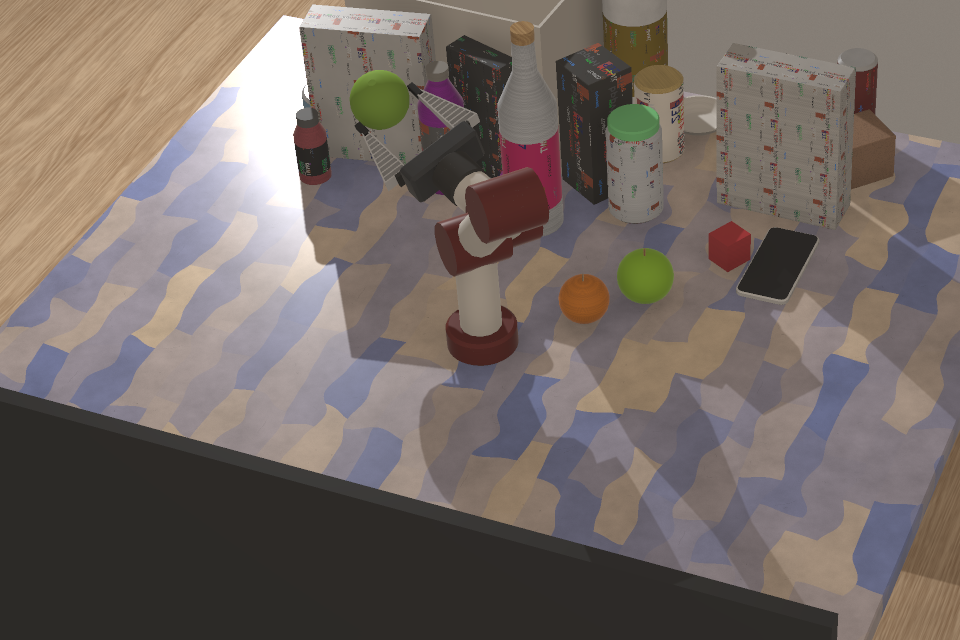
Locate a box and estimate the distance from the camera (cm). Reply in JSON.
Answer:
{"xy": [784, 135], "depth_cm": 290.9}

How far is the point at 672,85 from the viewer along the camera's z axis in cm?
303.2

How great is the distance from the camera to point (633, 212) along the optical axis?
2.99 meters

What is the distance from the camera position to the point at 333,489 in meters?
2.38

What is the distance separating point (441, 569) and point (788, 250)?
784mm

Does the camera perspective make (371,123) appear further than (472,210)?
Yes

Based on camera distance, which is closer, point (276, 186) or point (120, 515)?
point (120, 515)

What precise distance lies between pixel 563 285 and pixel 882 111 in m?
0.93

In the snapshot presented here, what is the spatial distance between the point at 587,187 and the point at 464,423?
0.46 metres

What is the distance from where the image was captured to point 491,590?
7.761ft

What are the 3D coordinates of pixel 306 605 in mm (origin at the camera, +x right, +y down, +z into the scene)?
(-191, 315, 2519)

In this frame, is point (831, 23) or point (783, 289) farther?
point (831, 23)

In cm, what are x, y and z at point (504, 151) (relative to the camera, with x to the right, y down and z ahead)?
(3.1, -21.6, 293.3)

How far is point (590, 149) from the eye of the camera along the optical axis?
298.7 cm

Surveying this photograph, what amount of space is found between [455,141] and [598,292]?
10.14 inches

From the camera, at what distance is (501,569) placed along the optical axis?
233.7cm

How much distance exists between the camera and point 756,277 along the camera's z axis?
289.1 cm

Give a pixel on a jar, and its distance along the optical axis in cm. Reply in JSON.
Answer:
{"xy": [634, 163], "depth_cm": 293.7}

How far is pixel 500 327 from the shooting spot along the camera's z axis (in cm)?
280.9
